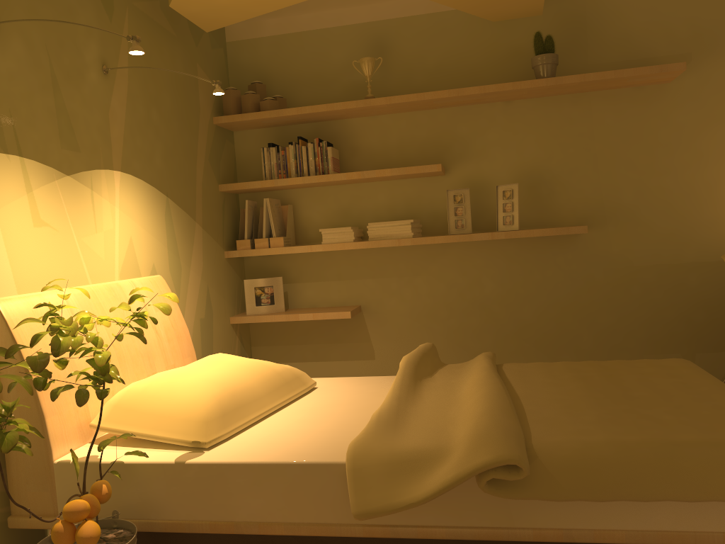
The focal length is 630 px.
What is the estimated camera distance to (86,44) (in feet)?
8.42

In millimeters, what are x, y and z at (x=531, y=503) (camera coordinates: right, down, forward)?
(443, 608, 1647)

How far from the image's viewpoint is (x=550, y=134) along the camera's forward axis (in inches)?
144

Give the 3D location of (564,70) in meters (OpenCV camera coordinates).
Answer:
(1.16, -1.16, 3.62)

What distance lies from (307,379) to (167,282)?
976 mm

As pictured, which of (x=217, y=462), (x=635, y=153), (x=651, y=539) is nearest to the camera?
(x=651, y=539)

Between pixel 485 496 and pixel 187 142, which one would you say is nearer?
pixel 485 496

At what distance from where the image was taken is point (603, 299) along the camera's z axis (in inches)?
144

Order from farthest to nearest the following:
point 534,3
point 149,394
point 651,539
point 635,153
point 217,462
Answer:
point 635,153, point 534,3, point 149,394, point 217,462, point 651,539

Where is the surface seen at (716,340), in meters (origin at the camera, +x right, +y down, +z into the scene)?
(2.01, 0.39, 3.56)

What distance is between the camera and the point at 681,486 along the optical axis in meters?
1.53

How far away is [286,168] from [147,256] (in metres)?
1.14

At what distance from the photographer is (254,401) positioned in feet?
7.27

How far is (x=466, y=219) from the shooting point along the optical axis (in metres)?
3.62

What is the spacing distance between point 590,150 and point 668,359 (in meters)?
1.53

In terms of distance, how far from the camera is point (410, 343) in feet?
12.8

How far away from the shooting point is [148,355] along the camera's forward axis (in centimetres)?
255

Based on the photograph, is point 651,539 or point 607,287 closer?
point 651,539

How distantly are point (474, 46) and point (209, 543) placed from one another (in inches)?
118

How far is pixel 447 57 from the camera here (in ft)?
12.3

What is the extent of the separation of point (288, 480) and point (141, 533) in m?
0.83

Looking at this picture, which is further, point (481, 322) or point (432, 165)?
point (481, 322)

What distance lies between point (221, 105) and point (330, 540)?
272 cm
